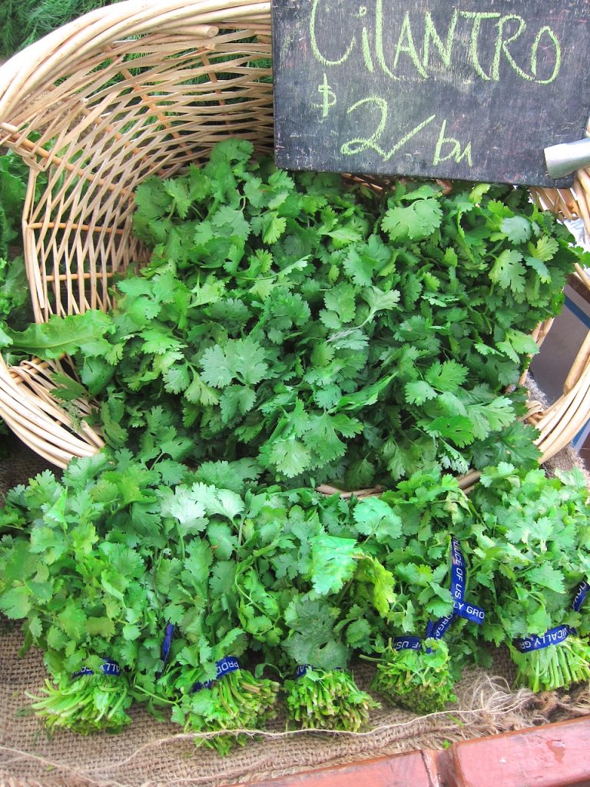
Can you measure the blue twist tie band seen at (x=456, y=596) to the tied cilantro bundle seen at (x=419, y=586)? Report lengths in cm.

3.7 cm

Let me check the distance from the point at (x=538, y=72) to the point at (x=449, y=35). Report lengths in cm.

10.4 cm

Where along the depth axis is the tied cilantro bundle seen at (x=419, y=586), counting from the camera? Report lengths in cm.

89.5 cm

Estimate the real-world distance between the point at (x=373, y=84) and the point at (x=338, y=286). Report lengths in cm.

21.9 cm

